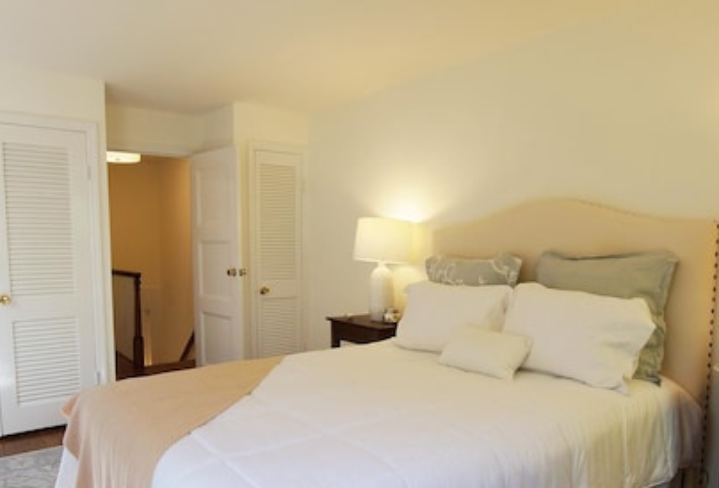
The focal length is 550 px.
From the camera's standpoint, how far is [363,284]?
14.1 feet

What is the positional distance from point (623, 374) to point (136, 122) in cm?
404

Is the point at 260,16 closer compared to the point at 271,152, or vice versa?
the point at 260,16

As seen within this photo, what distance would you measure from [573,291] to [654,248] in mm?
411

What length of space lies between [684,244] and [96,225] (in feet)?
11.7

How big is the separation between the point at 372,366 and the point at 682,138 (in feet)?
5.71

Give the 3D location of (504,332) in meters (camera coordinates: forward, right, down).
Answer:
(2.50, 0.67, 0.41)

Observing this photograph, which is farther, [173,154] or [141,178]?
[141,178]

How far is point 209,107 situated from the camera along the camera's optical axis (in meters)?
4.60

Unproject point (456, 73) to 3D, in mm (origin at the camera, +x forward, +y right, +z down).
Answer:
(3564, 613, -1058)

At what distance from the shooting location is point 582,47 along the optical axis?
289cm

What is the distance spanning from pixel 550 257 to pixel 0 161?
11.1 feet

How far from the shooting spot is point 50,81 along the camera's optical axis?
12.1 feet

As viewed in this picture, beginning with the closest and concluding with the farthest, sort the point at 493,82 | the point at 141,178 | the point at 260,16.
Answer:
the point at 260,16, the point at 493,82, the point at 141,178

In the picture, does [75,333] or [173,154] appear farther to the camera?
[173,154]

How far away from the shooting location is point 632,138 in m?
2.68

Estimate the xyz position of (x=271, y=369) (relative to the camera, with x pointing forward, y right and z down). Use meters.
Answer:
(2.47, -0.40, 0.58)

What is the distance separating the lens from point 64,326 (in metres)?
3.74

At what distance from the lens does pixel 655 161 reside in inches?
102

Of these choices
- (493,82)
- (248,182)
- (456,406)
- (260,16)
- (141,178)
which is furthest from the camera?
(141,178)

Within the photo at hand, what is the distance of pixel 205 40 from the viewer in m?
3.09

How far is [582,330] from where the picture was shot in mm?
2236

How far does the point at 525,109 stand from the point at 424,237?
1062mm
